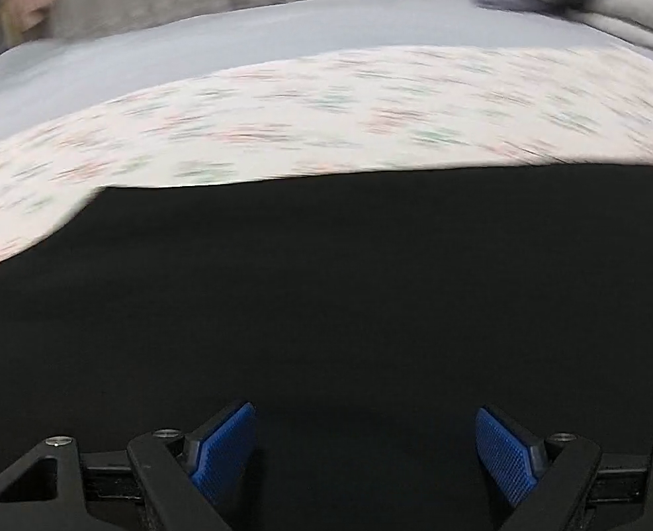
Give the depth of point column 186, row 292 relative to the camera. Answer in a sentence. The distance from the camera to point column 186, row 292 is 0.228m.
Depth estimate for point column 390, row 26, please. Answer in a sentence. The photo places point column 390, row 26 at a depth of 0.758m.
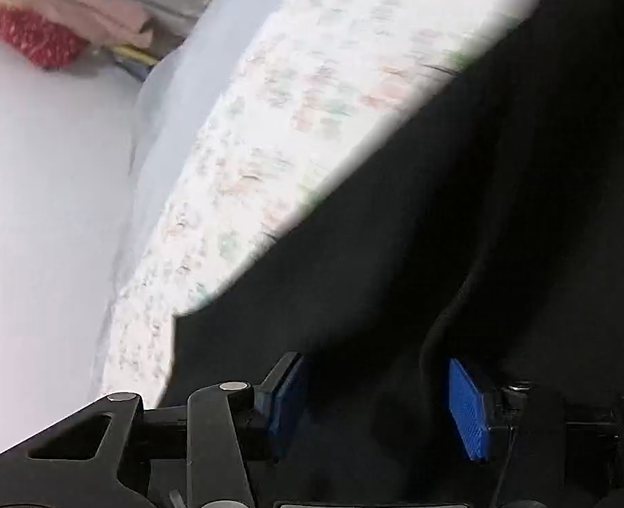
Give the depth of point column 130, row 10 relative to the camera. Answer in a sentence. The distance from the camera to point column 130, row 10 is 2.082m.
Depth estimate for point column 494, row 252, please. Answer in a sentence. The photo places point column 494, row 252 at a depth of 0.140m.
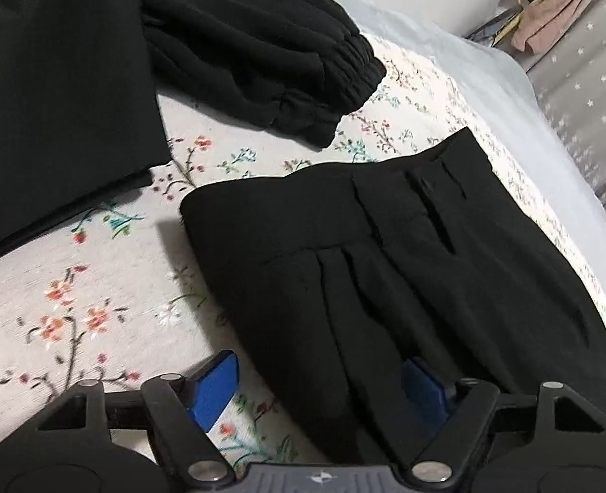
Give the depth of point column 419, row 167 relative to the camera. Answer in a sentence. The distance from the camera to point column 419, row 167 is 0.281m.
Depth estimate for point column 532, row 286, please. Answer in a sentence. The photo places point column 532, row 286 at a depth of 0.278m.
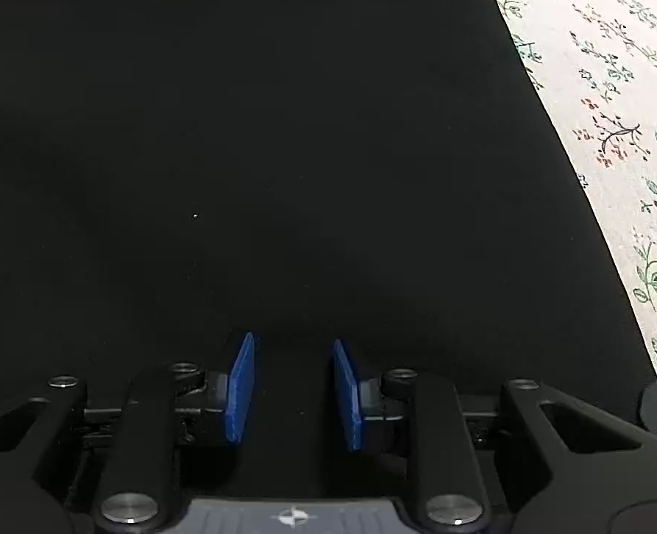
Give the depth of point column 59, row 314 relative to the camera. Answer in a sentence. The distance from the camera to point column 59, row 314 is 0.137m.
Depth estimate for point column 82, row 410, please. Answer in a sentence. The photo places point column 82, row 410 at a depth of 0.092m.
